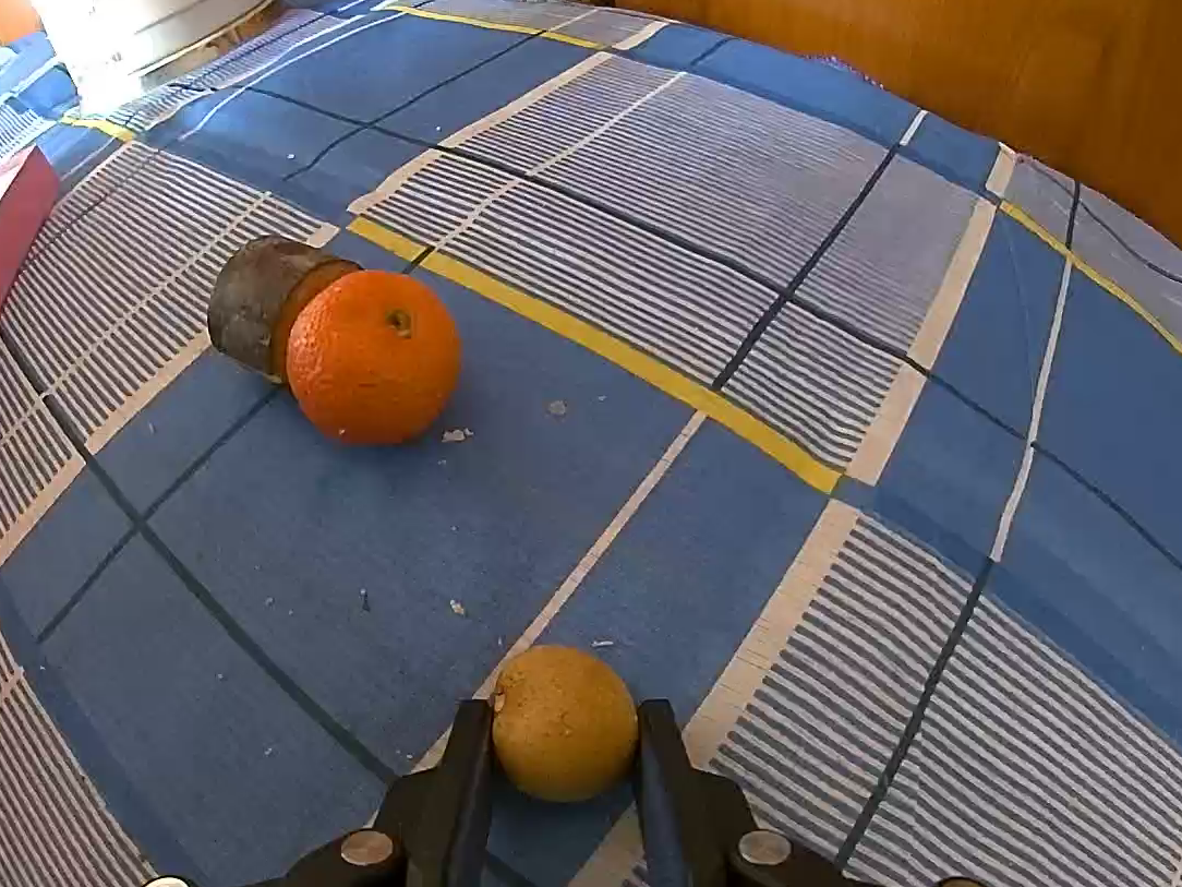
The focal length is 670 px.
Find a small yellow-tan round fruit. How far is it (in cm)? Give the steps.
Location: (562, 707)
Edges: (564, 647), (564, 801)
Span in pixels = 801 - 647 = 154 px
True span ≈ 2.6 cm
Distance from the camera = focal length * true span / span in pixels = 670 * 2.6 / 154 = 11.3 cm
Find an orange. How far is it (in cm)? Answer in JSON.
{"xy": [373, 352], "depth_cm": 12.9}
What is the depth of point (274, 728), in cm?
12.4
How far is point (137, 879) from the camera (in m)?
0.11
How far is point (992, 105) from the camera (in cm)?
21.7
